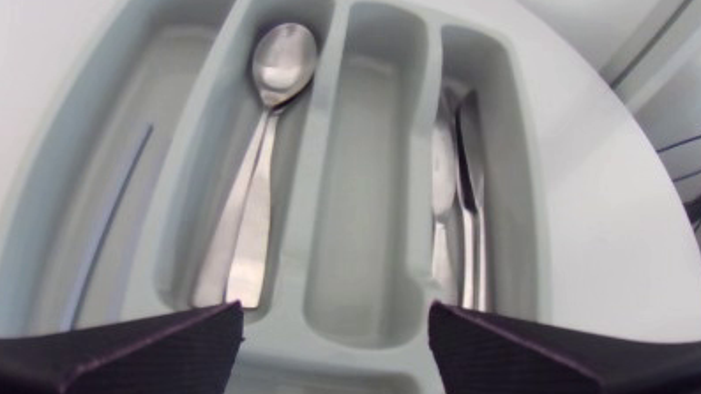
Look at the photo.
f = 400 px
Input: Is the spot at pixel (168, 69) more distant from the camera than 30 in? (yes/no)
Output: no
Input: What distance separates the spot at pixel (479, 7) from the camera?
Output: Around 0.475 m.
